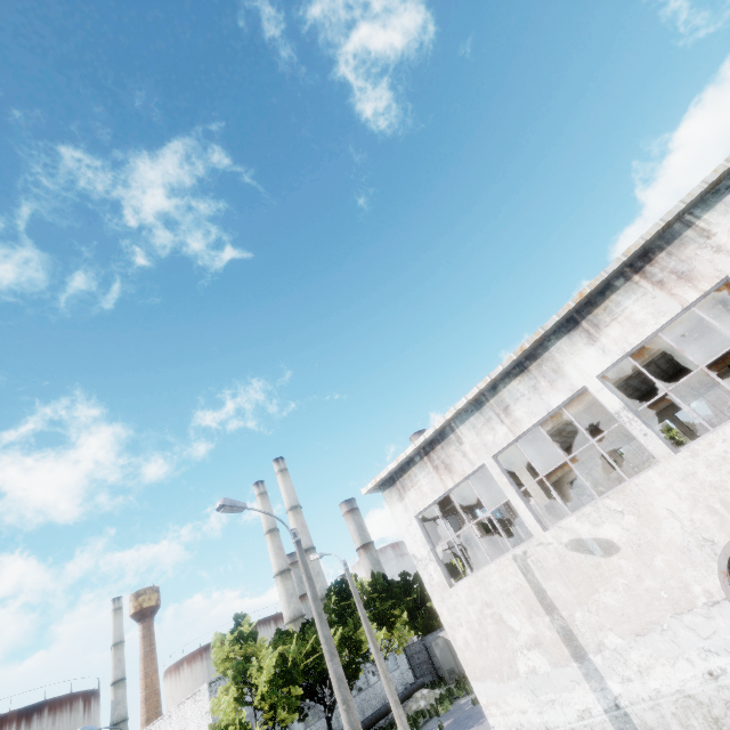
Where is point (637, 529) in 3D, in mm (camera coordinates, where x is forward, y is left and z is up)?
(9422, -7022, -4255)

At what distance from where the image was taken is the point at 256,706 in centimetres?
2059

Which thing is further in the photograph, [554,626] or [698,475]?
[554,626]

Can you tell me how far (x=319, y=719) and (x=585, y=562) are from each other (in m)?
29.5

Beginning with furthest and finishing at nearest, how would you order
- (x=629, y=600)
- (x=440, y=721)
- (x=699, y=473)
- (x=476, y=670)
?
(x=440, y=721) > (x=476, y=670) > (x=629, y=600) > (x=699, y=473)

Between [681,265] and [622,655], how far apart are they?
10.2 meters

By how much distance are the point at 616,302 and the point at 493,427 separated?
5.25 meters

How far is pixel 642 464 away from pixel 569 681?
27.1m

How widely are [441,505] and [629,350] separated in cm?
1021

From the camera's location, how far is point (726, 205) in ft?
30.1

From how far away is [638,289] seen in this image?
10203 mm

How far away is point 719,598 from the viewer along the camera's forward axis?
27.0ft

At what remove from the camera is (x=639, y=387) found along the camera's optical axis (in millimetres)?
22703

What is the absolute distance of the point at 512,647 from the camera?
1106cm

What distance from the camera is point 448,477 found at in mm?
13445

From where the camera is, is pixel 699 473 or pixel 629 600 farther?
pixel 629 600

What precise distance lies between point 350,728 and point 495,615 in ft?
17.0

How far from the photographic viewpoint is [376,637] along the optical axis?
2723 centimetres

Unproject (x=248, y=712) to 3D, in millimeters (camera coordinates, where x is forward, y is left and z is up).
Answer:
(25625, 8208, -24384)

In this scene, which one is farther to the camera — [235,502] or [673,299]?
[235,502]

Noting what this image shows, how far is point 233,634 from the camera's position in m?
22.3

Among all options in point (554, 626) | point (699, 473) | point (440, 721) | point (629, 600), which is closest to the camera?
point (699, 473)

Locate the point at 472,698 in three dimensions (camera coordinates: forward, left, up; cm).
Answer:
(2392, -706, -2187)
